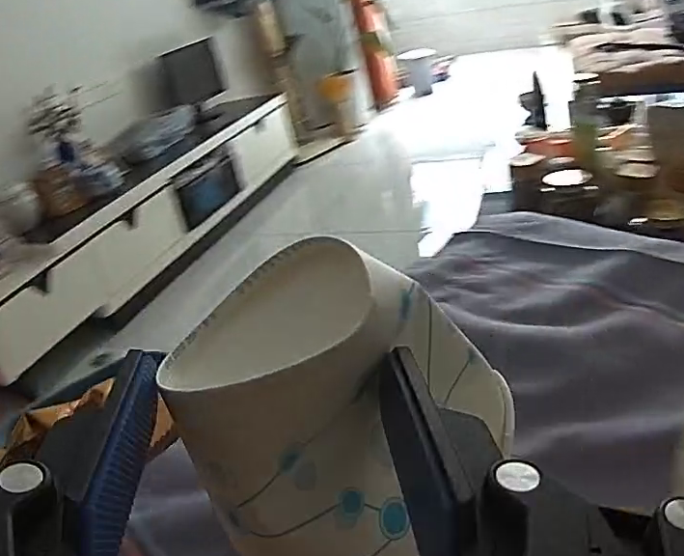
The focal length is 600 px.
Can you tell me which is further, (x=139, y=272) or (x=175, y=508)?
(x=139, y=272)

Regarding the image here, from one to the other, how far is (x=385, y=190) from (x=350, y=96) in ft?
3.23

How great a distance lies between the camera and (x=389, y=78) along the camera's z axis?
360.7cm

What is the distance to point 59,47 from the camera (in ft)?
6.55

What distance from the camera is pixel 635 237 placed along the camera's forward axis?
40.1 centimetres

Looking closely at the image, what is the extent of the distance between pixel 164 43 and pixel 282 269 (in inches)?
109.52

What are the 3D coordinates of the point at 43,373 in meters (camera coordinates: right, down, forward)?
(-0.940, 0.325, 1.713)

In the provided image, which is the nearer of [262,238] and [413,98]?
[262,238]

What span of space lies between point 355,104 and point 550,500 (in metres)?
3.44

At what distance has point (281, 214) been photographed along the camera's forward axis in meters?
2.55

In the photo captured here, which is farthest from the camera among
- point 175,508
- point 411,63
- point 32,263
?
point 411,63

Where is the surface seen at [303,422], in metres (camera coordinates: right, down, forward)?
(-0.007, 0.027, 0.109)

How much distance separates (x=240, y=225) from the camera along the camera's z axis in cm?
253.8

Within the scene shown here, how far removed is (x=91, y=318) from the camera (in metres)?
1.86

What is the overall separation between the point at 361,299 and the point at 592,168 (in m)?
1.10

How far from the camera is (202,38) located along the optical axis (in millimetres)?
2816

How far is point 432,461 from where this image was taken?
86 millimetres

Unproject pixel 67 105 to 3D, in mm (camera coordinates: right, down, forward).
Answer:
(-1017, -632, 1969)

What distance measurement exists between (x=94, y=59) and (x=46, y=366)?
1274 millimetres

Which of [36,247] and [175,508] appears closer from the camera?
[175,508]

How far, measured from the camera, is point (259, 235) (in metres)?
2.41

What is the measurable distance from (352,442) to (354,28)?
3.56m

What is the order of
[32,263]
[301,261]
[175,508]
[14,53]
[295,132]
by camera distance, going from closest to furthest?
[301,261] < [175,508] < [32,263] < [14,53] < [295,132]
